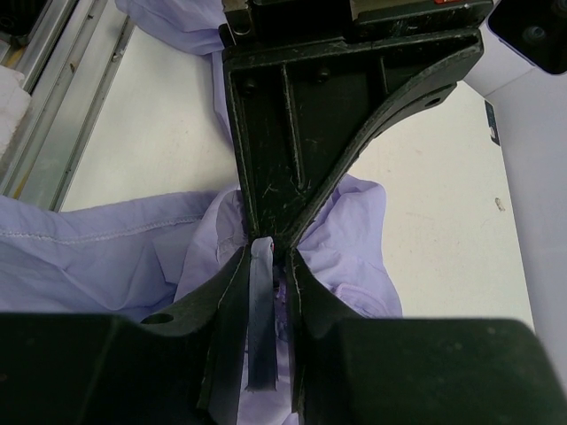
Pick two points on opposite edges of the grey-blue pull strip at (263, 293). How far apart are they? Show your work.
Physical size ≈ 5.5 cm
Opposite edges: (262, 391), (264, 238)
Apparent size = √((264 − 262)² + (391 − 238)²) = 153 px
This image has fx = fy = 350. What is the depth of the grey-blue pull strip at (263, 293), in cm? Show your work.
Depth = focal length × physical size / apparent size = 350 × 5.5 / 153 = 12.6 cm
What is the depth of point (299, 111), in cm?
14.3
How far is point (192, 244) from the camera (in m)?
0.237
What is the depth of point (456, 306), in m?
0.474
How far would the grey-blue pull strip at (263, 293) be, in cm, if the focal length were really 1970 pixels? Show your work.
Depth = focal length × physical size / apparent size = 1970 × 5.5 / 153 = 70.8 cm
